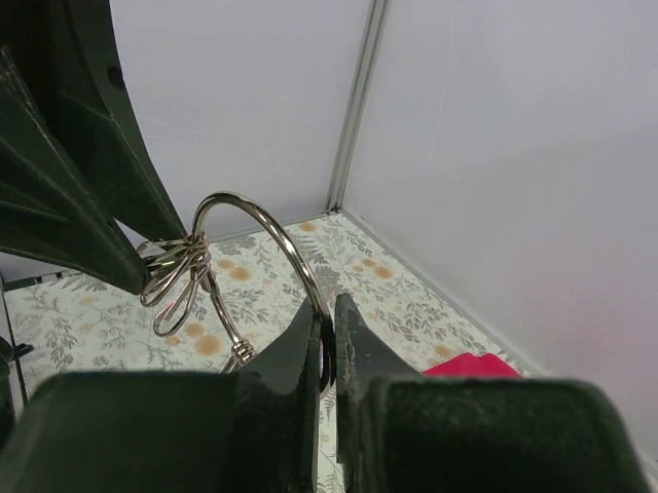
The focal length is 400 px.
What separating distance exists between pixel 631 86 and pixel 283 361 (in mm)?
663

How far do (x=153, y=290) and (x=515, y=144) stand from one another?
2.204 feet

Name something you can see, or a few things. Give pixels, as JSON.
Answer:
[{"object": "ring", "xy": [272, 231]}, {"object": "small rings", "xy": [170, 269]}]

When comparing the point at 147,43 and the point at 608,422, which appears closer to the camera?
the point at 608,422

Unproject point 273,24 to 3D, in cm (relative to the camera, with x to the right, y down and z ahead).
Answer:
(-10.7, -41.3, 72.6)

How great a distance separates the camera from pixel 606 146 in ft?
1.897

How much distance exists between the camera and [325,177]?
103.2cm

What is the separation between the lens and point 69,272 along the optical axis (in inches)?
28.00

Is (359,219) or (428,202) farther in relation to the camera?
(359,219)

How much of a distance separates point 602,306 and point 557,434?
0.733m

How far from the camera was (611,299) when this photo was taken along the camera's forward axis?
62.1cm

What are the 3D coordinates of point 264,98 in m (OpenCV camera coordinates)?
(-0.136, -0.306, 0.802)

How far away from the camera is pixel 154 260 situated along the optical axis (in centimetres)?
16.7

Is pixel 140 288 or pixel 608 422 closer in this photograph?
pixel 608 422

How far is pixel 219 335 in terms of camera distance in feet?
2.136

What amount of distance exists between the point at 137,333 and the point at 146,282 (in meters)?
0.526

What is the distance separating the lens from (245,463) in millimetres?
32

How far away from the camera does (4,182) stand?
150mm
